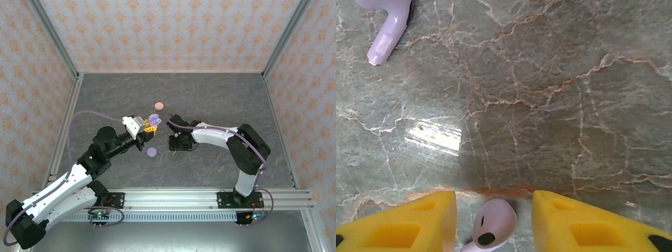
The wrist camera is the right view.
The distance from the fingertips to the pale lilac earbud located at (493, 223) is 0.7 cm.
